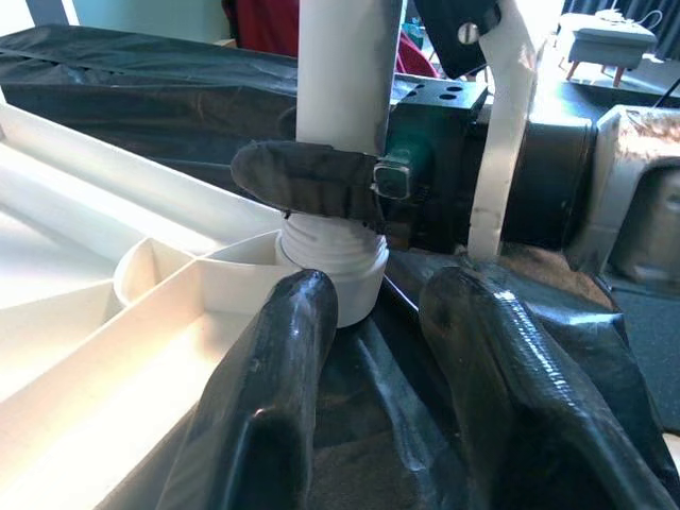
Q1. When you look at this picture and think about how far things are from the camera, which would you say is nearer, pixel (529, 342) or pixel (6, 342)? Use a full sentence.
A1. Between pixel (529, 342) and pixel (6, 342), the one that comes first in depth is pixel (529, 342).

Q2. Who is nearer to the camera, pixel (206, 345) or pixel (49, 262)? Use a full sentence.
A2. Measured from the camera, the closer of pixel (206, 345) and pixel (49, 262) is pixel (206, 345).

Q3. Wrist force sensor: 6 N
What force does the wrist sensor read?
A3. It reads 6 N.

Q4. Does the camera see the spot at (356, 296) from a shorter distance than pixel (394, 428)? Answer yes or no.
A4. no

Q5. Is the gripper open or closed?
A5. The gripper is open, with a gap between its two dark fingers.

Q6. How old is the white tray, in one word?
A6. Unknown

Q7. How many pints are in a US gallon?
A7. There are 8 pints in a US gallon.

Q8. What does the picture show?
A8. Two shiny black gripper fingers point toward a white post with a dark strap around it, beside a white divided tray and black sheeting.

